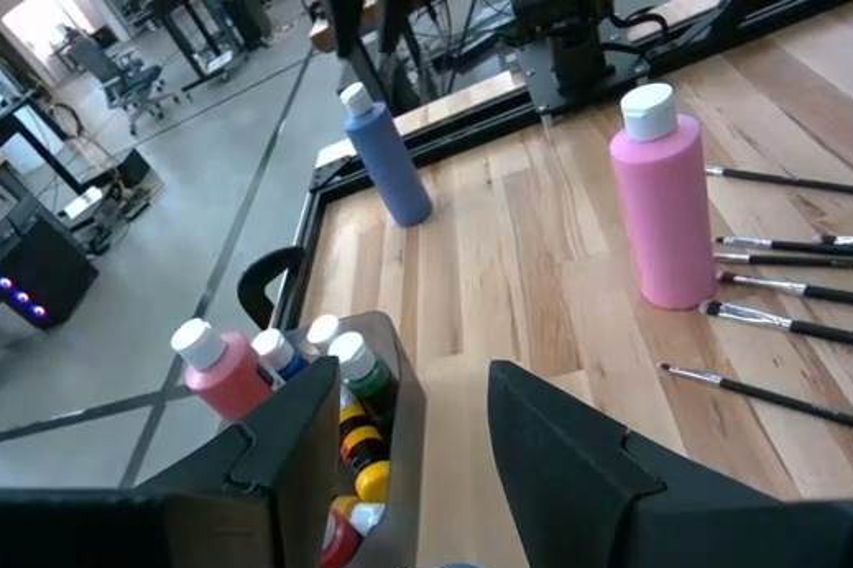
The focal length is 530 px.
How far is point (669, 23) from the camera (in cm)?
65.7
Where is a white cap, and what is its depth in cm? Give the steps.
Position in the image: (648, 104)
Opposite edges: (644, 86), (654, 138)
Span in the image = √((654 - 644)² + (138 - 86)²) = 53 px
Physical span ≈ 3.1 cm
Depth = focal length × physical span / span in the image = 530 × 3.1 / 53 = 31.0 cm
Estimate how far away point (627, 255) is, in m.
0.444
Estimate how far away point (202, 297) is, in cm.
258.1
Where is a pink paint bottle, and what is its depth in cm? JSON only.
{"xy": [654, 148], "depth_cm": 30.9}
